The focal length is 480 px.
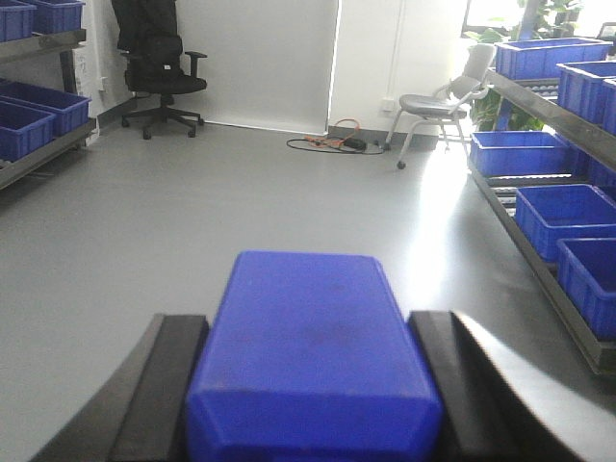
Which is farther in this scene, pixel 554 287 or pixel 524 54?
pixel 524 54

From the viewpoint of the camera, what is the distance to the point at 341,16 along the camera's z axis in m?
3.505

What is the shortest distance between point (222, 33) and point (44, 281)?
8.186 feet

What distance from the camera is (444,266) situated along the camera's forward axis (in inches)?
84.33

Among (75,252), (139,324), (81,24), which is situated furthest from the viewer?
(81,24)

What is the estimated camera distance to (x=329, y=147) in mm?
3603

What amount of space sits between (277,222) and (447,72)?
1.998m

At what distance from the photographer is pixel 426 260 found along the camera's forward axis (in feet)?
7.143

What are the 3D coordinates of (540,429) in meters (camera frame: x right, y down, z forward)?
(0.034, 0.031, 0.069)

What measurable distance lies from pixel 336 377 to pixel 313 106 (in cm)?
381.3

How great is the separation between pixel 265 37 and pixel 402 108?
1177mm

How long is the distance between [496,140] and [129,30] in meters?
2.586

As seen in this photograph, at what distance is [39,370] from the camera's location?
1.398 meters

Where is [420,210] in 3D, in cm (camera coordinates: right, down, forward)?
(64.5, -2.7, 268.4)

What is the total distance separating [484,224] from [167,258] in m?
1.642

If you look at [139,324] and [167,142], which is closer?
[139,324]

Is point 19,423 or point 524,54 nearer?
point 19,423

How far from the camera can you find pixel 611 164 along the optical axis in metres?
1.453

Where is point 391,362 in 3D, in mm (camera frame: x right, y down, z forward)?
(15, 27, 86)

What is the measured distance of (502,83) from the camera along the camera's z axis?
2542 millimetres

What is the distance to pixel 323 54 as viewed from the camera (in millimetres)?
3629

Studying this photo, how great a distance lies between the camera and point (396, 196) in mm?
2834

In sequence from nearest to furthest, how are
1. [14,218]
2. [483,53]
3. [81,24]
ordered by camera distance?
[14,218] < [81,24] < [483,53]
